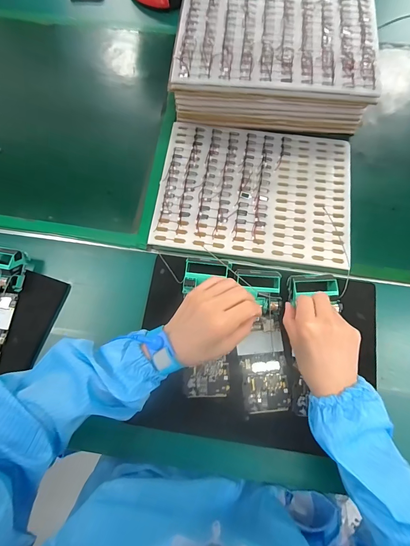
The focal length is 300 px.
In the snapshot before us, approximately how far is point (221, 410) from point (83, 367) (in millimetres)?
199

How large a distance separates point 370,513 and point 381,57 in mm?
753

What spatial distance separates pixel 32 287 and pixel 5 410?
8.48 inches

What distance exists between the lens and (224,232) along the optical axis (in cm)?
48.1

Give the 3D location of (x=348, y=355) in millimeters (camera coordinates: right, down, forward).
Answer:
(163, 94, 340)

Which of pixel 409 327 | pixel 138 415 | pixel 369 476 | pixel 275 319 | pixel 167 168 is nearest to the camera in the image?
pixel 369 476

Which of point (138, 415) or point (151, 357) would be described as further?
point (138, 415)

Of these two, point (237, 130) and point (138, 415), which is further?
point (237, 130)

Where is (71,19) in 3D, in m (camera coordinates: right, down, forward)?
(-0.294, -0.561, 0.652)

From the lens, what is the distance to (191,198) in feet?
1.630

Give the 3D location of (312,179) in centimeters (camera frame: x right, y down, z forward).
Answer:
(18.3, -15.9, 50.4)

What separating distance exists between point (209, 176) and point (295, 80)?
0.625 feet

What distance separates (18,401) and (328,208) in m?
0.500

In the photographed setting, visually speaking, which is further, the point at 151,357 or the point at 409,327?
the point at 409,327

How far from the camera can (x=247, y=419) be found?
1.366 ft

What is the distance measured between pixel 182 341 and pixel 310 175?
0.361 meters

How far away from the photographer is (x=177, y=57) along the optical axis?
17.94 inches

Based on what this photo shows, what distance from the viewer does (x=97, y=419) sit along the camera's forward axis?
0.376 metres

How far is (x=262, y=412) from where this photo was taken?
1.374 ft

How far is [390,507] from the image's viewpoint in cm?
29.0

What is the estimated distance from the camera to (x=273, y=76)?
44.4 cm

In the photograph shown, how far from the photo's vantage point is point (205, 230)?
1.582ft

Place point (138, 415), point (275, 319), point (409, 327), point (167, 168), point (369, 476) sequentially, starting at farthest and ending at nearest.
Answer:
point (409, 327)
point (167, 168)
point (275, 319)
point (138, 415)
point (369, 476)
